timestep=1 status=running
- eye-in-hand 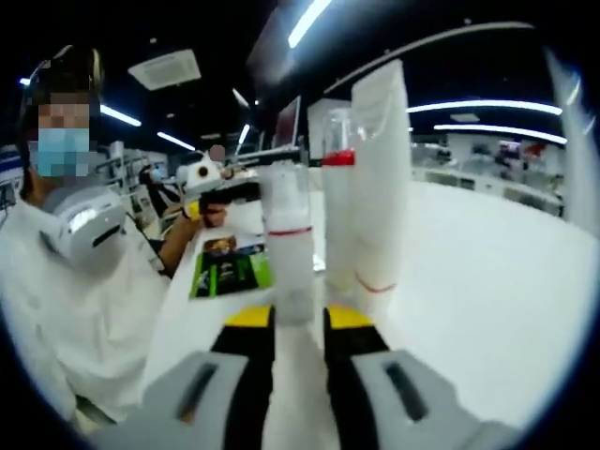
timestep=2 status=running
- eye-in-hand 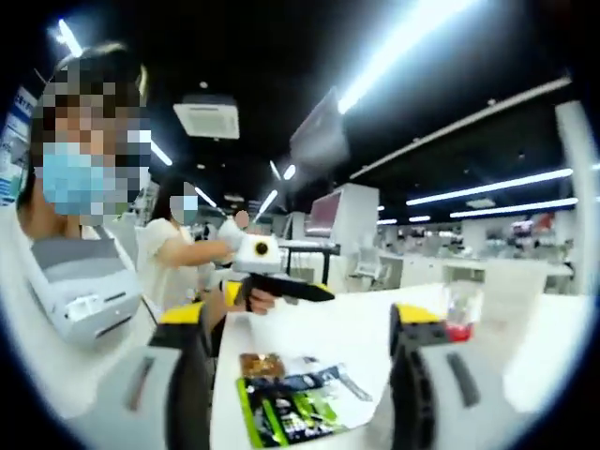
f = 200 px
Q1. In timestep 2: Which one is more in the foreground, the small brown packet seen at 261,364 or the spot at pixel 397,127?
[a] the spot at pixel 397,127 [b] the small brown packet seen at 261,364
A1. [b] the small brown packet seen at 261,364

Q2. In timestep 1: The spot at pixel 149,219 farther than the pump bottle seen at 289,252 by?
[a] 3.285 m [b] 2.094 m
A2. [a] 3.285 m

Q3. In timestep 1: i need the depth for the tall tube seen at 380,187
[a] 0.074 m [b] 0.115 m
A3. [b] 0.115 m

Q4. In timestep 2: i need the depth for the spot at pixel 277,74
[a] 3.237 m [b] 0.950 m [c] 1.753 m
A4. [c] 1.753 m

